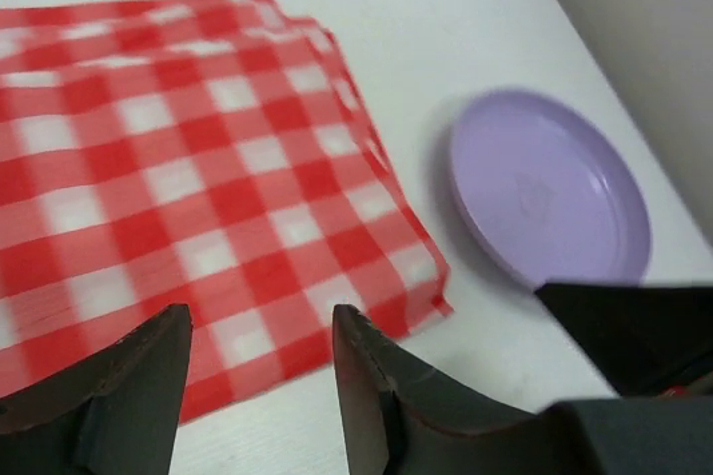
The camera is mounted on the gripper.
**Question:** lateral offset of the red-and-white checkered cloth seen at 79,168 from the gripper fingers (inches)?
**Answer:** left by 4.9 inches

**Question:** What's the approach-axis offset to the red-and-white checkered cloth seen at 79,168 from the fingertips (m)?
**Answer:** ~0.169 metres

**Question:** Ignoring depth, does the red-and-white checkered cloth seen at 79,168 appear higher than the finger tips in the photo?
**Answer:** yes

